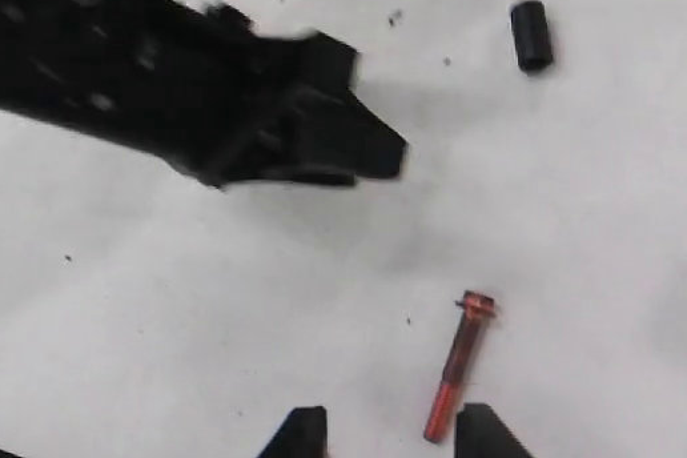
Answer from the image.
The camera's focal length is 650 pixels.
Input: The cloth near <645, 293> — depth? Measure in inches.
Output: The range from the camera to the cloth near <645, 293> is 11.3 inches.
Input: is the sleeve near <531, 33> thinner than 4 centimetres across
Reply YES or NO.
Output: YES
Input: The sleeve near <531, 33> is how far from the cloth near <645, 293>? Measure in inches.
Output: Between the cloth near <645, 293> and the sleeve near <531, 33>, the distance is 5.2 inches.
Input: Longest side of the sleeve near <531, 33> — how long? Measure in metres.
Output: The maximum extent of the sleeve near <531, 33> is roughly 0.035 metres.
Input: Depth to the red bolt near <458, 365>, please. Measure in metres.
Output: The distance between the lens and the red bolt near <458, 365> is 0.303 metres.
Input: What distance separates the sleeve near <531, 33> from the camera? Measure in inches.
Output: The sleeve near <531, 33> has a depth from the camera of 12.4 inches.
